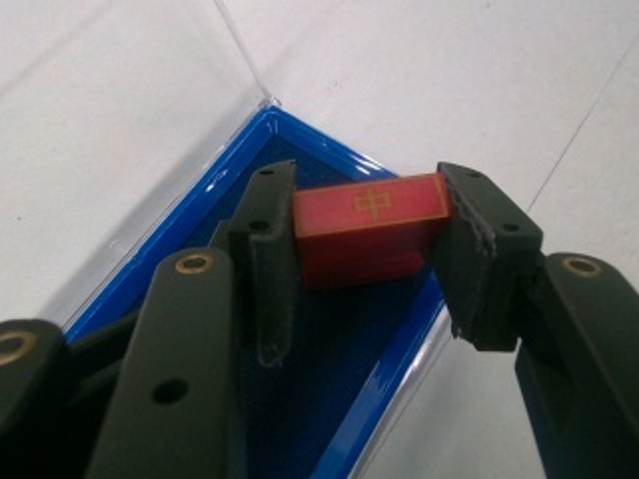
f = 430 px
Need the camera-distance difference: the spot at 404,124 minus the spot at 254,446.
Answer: approx. 5.4 cm
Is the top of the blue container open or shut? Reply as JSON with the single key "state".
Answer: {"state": "open"}
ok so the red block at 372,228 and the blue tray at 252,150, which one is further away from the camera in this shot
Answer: the blue tray
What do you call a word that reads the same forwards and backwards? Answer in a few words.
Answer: A palindrome
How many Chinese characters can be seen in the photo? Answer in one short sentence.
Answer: There is one Chinese character visible.
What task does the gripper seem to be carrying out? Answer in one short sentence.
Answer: It is holding a red block over a blue tray, either picking it up or placing it.
